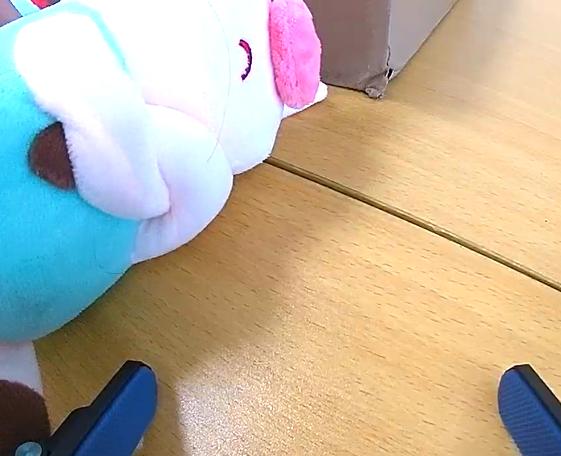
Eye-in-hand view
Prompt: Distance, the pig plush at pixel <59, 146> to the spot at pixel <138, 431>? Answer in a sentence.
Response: The estimated distance from the spot at pixel <138, 431> to the pig plush at pixel <59, 146> is 2.9 inches.

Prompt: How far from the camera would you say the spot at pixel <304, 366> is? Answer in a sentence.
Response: The distance from the camera to the spot at pixel <304, 366> is 4.6 inches.

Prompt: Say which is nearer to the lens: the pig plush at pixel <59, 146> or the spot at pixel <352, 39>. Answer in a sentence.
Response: Measured from the camera, the closer of the pig plush at pixel <59, 146> and the spot at pixel <352, 39> is the pig plush at pixel <59, 146>.

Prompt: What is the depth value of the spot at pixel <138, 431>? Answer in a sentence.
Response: From the look of it, the spot at pixel <138, 431> is 3.7 inches from the camera.

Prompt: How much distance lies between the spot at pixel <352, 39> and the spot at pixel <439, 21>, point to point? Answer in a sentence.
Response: Going straight from the spot at pixel <352, 39> to the spot at pixel <439, 21> covers 4.9 inches.

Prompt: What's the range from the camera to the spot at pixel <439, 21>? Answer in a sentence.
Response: In camera coordinates, the spot at pixel <439, 21> has a depth of 10.0 inches.

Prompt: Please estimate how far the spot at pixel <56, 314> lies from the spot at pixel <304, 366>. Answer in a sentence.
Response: The actual distance between the spot at pixel <56, 314> and the spot at pixel <304, 366> is close to 2.8 inches.

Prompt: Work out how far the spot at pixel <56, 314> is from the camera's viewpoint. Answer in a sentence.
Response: The photo places the spot at pixel <56, 314> at a depth of 3.6 inches.

